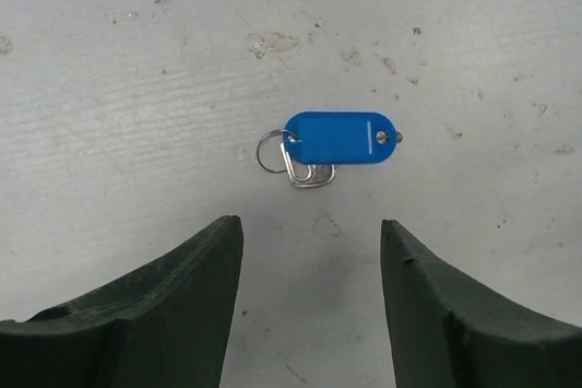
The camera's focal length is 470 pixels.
Camera view: the blue key @ (x=342, y=138) left or right of the gripper? right
Question for the scene: gripper goes 1.1 inches ahead in its facing direction — is the blue key @ (x=342, y=138) still beyond it? yep
